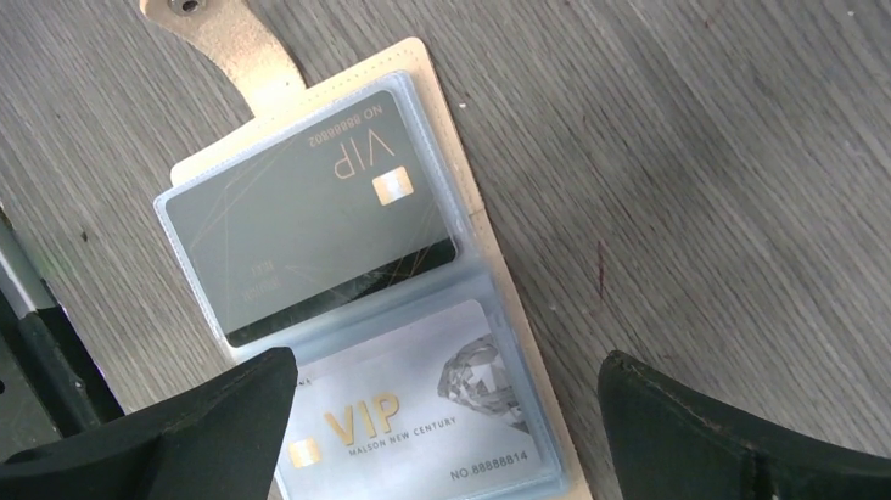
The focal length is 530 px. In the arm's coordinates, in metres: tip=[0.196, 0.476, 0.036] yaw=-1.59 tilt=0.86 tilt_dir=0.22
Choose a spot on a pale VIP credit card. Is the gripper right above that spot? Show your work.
Pale VIP credit card: pixel (418, 426)
Spot straight below the gripper: (450, 357)
Gap right in the image: about -0.011 m
Gap up in the image: about -0.022 m
Image right, in the arm's axes = (cos(yaw), sin(yaw)) = (cos(-1.59), sin(-1.59)) = (-0.019, -1.000)
Image up, in the arm's axes = (-sin(yaw), cos(yaw)) = (1.000, -0.019)
Move = gap right * image right + gap up * image up = -0.011 * (-0.019, -1.000) + (-0.022) * (1.000, -0.019) = (-0.022, 0.011) m
Target = tip + move = (0.196, 0.476) + (-0.022, 0.011) = (0.174, 0.487) m
Length of the move = sqrt((-0.022)^2 + 0.011^2) = 0.025 m
Lined up (within 0.02 m)? 0.025 >= 0.02, so no
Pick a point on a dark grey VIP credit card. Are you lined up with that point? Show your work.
Dark grey VIP credit card: pixel (308, 231)
Spot straight below the gripper: (450, 357)
Gap right in the image: about -0.046 m
Gap up in the image: about 0.038 m
Image right, in the arm's axes = (cos(yaw), sin(yaw)) = (cos(-1.59), sin(-1.59)) = (-0.019, -1.000)
Image up, in the arm's axes = (-sin(yaw), cos(yaw)) = (1.000, -0.019)
Move = gap right * image right + gap up * image up = -0.046 * (-0.019, -1.000) + 0.038 * (1.000, -0.019) = (0.039, 0.045) m
Target = tip + move = (0.196, 0.476) + (0.039, 0.045) = (0.235, 0.521) m
Length of the move = sqrt(0.039^2 + 0.045^2) = 0.060 m
Lined up (within 0.02 m)? 0.060 >= 0.02, so no
